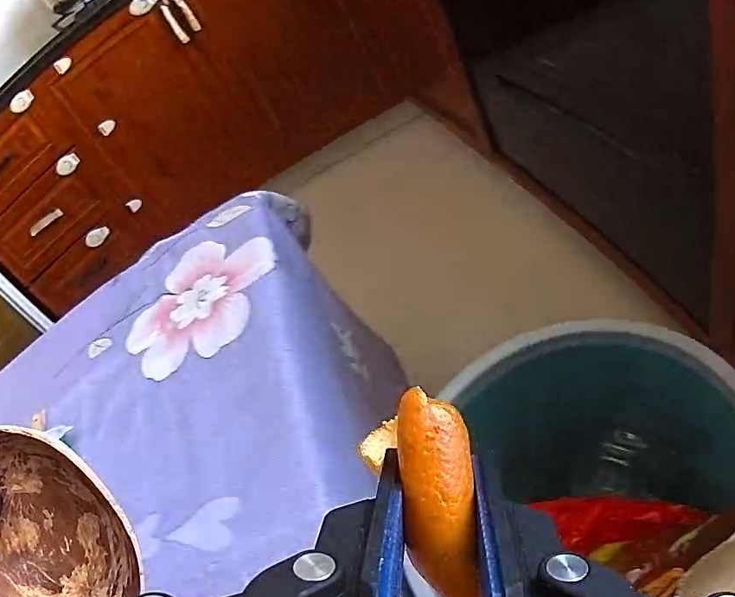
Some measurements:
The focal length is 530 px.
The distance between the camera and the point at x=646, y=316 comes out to 78 centimetres.
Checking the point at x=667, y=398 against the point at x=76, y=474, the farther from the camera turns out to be the point at x=667, y=398.
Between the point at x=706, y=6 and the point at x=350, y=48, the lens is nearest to the point at x=706, y=6.
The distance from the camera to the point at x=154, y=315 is 49 centimetres.
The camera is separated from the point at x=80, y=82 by 113 centimetres.
